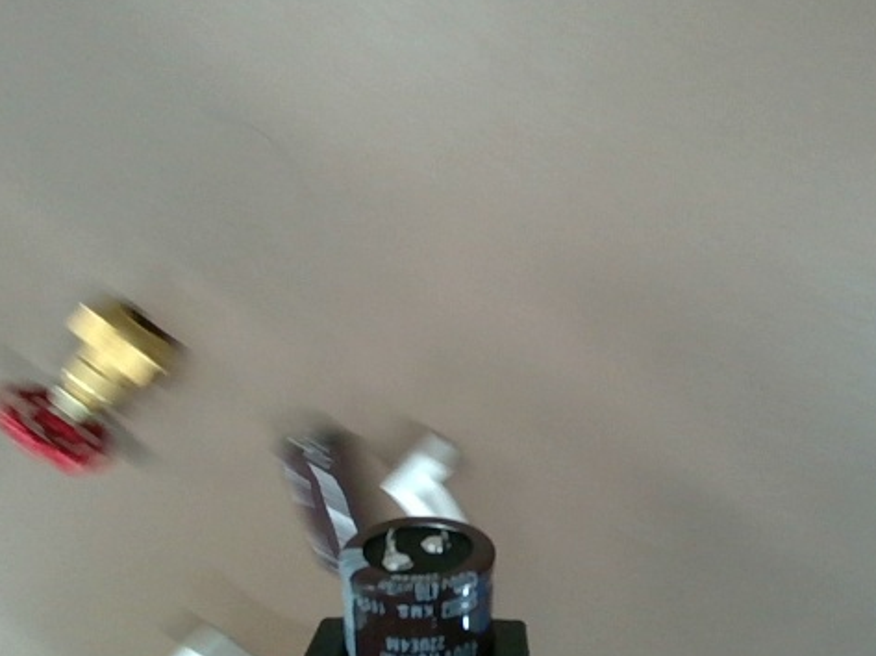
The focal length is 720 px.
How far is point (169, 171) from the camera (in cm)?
30.5
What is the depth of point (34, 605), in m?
0.407
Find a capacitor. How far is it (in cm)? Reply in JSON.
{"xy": [415, 573], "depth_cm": 13.9}
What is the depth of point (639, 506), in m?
0.325
